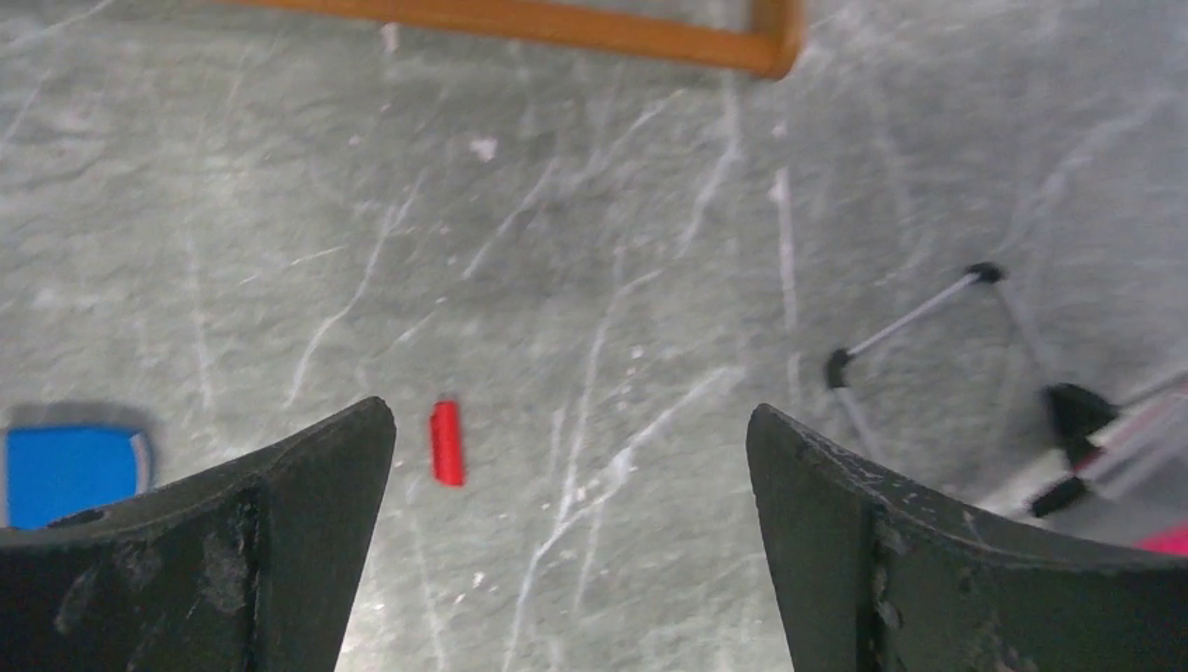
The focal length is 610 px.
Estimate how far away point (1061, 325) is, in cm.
43.2
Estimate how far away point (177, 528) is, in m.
0.073
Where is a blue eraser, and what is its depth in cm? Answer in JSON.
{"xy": [72, 465], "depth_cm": 24.4}
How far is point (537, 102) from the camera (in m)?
0.325
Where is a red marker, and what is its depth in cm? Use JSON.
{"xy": [443, 420], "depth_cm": 29.8}
